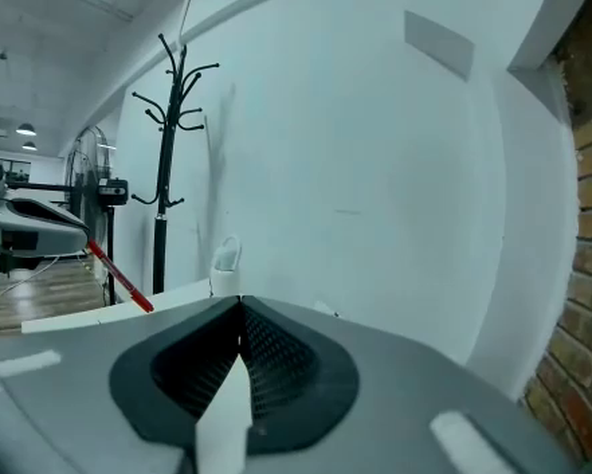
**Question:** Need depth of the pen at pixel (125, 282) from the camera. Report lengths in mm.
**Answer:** 190

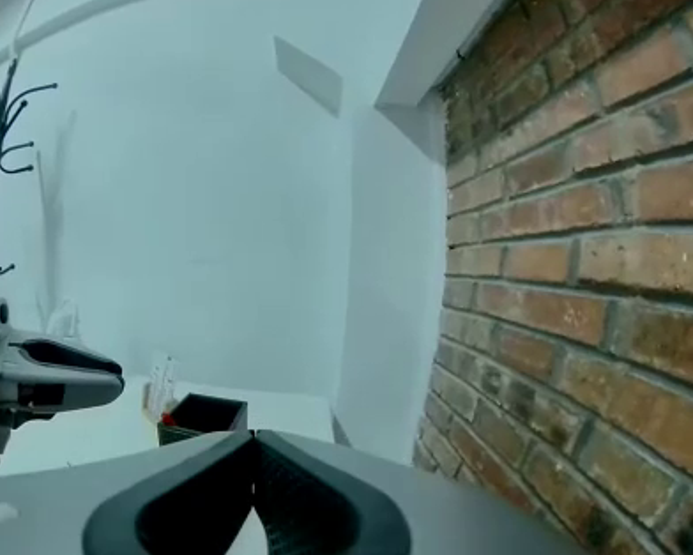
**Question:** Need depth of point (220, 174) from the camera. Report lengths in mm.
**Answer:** 614

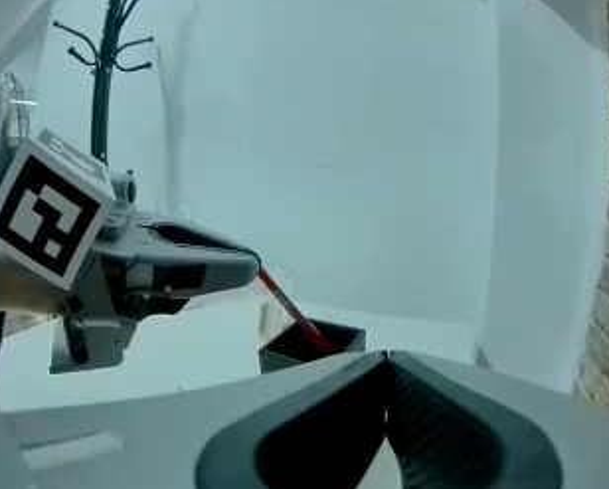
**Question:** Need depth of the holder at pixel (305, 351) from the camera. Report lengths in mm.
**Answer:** 356

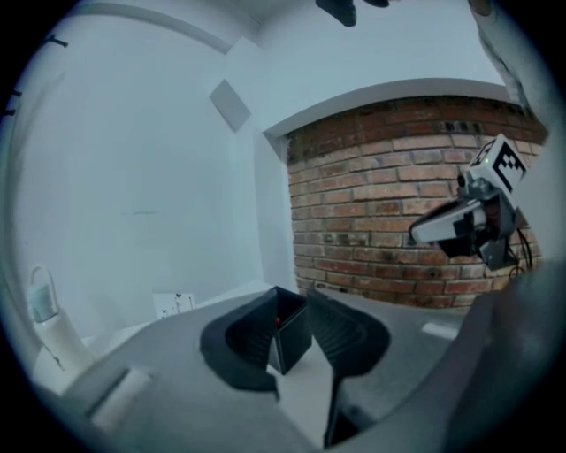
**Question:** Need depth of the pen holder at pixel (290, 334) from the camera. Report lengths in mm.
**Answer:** 160

